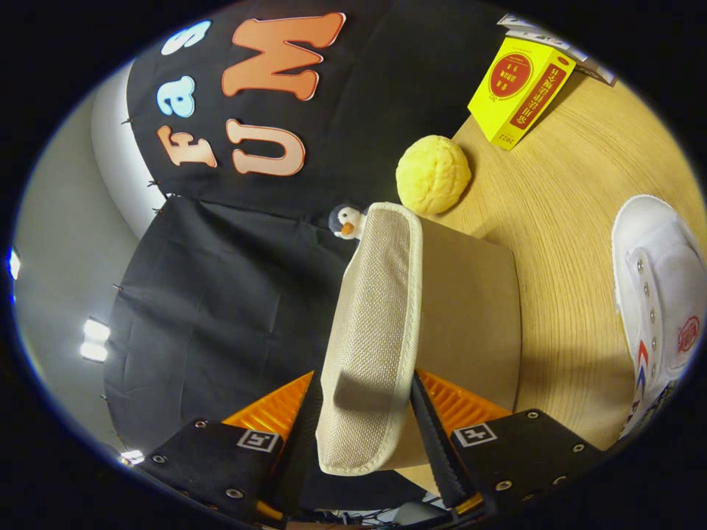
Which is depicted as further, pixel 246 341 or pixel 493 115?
pixel 246 341

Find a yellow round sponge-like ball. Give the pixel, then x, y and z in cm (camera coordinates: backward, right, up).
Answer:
(434, 173), at (-35.1, 12.9, 17.2)

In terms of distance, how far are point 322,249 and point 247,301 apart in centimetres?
43.7

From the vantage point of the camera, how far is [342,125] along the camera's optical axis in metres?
0.594

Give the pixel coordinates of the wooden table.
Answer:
[566,221]

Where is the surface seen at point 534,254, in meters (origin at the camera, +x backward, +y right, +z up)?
(-0.210, 0.197, 0.016)

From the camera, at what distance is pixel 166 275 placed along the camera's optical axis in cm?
89.7

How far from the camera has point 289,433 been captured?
0.069m

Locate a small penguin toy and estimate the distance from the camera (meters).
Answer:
[347, 220], 0.619 meters

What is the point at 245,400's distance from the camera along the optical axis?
74.1cm

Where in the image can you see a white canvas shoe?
(661, 294)

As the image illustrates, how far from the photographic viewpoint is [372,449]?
0.097 m

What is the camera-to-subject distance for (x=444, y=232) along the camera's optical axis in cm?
20.2

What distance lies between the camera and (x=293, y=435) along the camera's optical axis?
6.9 cm

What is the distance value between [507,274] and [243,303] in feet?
3.160

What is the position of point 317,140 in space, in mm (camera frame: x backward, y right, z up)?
(-667, -115, 452)

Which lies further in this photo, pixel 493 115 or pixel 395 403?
pixel 493 115

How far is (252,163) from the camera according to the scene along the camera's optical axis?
80.5 centimetres

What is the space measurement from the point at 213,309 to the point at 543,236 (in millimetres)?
1082

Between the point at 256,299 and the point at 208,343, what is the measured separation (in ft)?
1.013

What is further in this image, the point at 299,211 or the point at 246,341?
the point at 299,211
